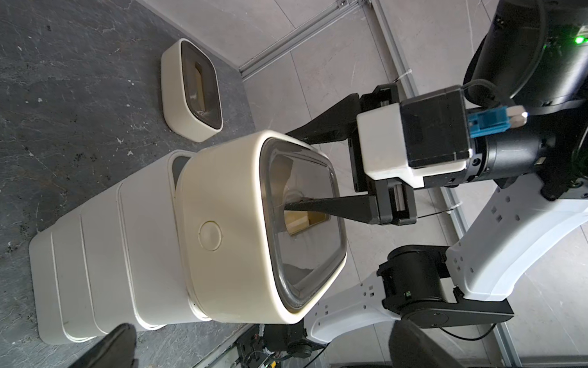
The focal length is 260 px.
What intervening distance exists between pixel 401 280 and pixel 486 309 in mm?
97

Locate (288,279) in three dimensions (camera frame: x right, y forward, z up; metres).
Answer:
(-0.004, 0.159, -0.054)

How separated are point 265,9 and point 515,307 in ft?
3.128

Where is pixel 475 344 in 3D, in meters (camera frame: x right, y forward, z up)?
(0.444, 0.697, -0.374)

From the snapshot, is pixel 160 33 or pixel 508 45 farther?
pixel 160 33

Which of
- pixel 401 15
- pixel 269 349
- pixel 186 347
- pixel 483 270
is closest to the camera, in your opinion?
pixel 483 270

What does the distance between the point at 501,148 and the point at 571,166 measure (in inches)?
2.26

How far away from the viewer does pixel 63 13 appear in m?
0.381

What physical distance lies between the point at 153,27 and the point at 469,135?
660 mm

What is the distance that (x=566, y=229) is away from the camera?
280 millimetres

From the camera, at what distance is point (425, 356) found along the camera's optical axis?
0.263ft

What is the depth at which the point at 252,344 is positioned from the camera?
536mm

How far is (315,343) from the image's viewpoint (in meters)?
0.513

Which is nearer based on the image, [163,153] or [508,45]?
[508,45]

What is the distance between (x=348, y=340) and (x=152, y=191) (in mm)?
821

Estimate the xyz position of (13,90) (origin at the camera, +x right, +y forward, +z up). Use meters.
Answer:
(-0.351, 0.293, 0.110)

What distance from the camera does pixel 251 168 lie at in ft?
0.478

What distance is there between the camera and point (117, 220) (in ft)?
0.651

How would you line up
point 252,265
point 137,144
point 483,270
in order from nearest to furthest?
point 252,265
point 483,270
point 137,144

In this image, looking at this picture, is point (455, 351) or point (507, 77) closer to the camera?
point (507, 77)

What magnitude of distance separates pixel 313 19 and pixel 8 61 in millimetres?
790

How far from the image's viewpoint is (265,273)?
14.2 cm

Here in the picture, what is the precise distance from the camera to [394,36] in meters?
0.783
